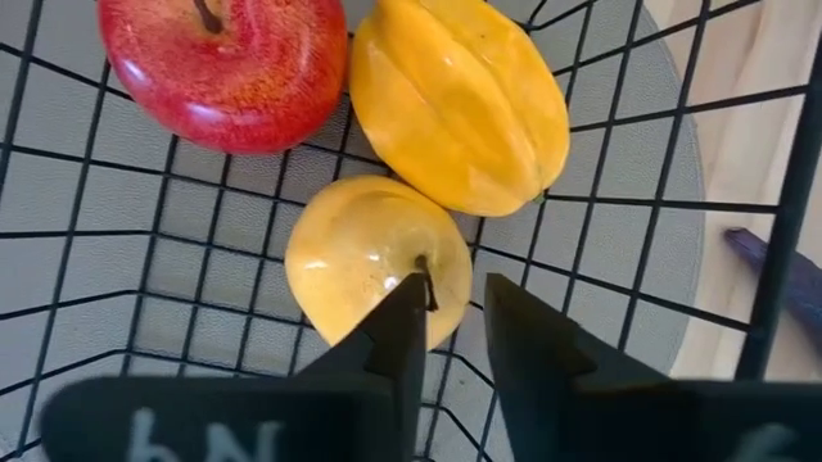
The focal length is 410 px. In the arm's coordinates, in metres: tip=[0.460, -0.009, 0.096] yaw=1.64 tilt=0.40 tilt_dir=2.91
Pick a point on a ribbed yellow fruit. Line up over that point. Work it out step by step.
Ribbed yellow fruit: at (464, 109)
Where the gripper would land: (431, 286)
Offset right in the picture: about 0.012 m
Offset up in the picture: about 0.059 m
Picture right, in the arm's axes = (cos(yaw), sin(yaw)) = (cos(1.64), sin(1.64)) = (-0.069, 0.998)
Picture up, in the arm's axes = (-sin(yaw), cos(yaw)) = (-0.998, -0.069)
Move = offset right * picture right + offset up * picture up = 0.012 * (-0.069, 0.998) + 0.059 * (-0.998, -0.069) = (-0.060, 0.008) m
Goal = tip + move = (0.460, -0.009) + (-0.060, 0.008) = (0.400, -0.001) m
Length of the move = sqrt((-0.060)^2 + 0.008^2) = 0.061 m
Lined up already (within 0.02 m)? 0.061 >= 0.02, so no
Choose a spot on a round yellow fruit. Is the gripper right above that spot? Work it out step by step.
Round yellow fruit: at (353, 262)
Where the gripper would land: (431, 286)
Offset right in the picture: about -0.025 m
Offset up in the picture: about 0.008 m
Picture right, in the arm's axes = (cos(yaw), sin(yaw)) = (cos(1.64), sin(1.64)) = (-0.069, 0.998)
Picture up, in the arm's axes = (-sin(yaw), cos(yaw)) = (-0.998, -0.069)
Move = offset right * picture right + offset up * picture up = -0.025 * (-0.069, 0.998) + 0.008 * (-0.998, -0.069) = (-0.006, -0.026) m
Goal = tip + move = (0.460, -0.009) + (-0.006, -0.026) = (0.454, -0.035) m
Length of the move = sqrt((-0.006)^2 + (-0.026)^2) = 0.027 m
Lined up (within 0.02 m)? 0.027 >= 0.02, so no
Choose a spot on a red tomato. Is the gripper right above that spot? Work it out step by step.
Red tomato: at (226, 64)
Where the gripper would land: (431, 286)
Offset right in the picture: about -0.064 m
Offset up in the picture: about 0.069 m
Picture right, in the arm's axes = (cos(yaw), sin(yaw)) = (cos(1.64), sin(1.64)) = (-0.069, 0.998)
Picture up, in the arm's axes = (-sin(yaw), cos(yaw)) = (-0.998, -0.069)
Move = offset right * picture right + offset up * picture up = -0.064 * (-0.069, 0.998) + 0.069 * (-0.998, -0.069) = (-0.064, -0.069) m
Goal = tip + move = (0.460, -0.009) + (-0.064, -0.069) = (0.396, -0.078) m
Length of the move = sqrt((-0.064)^2 + (-0.069)^2) = 0.094 m
Lined up (within 0.02 m)? 0.094 >= 0.02, so no
